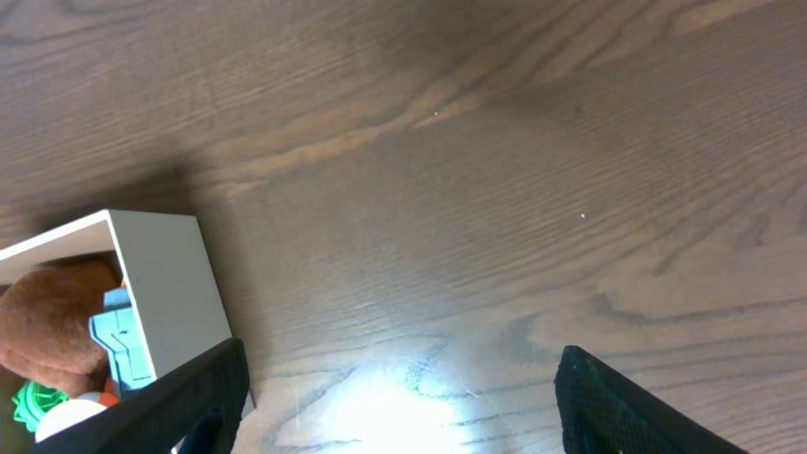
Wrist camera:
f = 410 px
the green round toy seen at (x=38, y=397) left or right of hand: left
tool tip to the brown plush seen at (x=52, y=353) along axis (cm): 16.4
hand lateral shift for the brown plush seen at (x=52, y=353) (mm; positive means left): 263
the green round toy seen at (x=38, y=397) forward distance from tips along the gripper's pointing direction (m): 0.173
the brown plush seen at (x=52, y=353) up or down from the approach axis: down
